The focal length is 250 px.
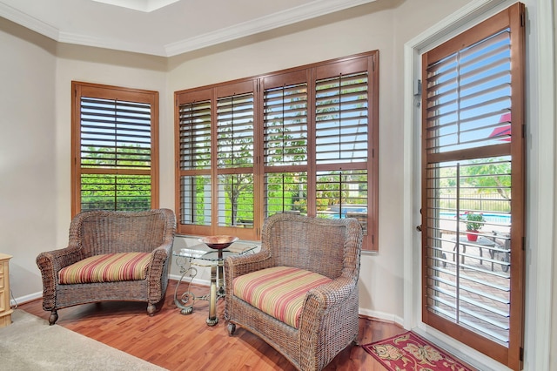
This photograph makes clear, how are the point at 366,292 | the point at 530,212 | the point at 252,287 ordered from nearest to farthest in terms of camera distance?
the point at 530,212
the point at 252,287
the point at 366,292

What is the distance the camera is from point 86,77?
10.1 feet

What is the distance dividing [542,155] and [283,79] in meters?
2.16

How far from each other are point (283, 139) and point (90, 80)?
2531 mm

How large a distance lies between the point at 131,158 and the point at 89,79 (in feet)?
3.45

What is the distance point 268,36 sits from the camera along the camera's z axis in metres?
2.79

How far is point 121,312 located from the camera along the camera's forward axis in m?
2.45

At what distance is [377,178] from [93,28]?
3.52m

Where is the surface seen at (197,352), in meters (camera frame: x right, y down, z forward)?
(-0.59, 1.22, 1.84)

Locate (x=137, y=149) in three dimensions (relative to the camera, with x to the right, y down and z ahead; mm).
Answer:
(-1833, -468, 3268)

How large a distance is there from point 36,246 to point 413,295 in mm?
3912

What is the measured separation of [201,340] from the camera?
1.98 m

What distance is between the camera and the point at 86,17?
269 centimetres

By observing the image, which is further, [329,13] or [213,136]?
[213,136]

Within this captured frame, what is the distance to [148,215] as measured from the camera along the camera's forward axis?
2.98 meters

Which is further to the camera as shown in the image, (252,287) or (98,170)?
(98,170)

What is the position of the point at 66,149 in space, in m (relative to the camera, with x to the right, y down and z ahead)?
(-2.52, -0.43, 3.00)

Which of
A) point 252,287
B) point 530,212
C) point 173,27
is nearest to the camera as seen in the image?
point 530,212

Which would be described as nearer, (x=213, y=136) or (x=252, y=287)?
(x=252, y=287)

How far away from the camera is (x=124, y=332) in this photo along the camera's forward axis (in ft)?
6.88

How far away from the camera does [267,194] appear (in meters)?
2.83

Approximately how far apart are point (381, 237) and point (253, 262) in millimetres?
1185

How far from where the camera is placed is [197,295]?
2838 millimetres
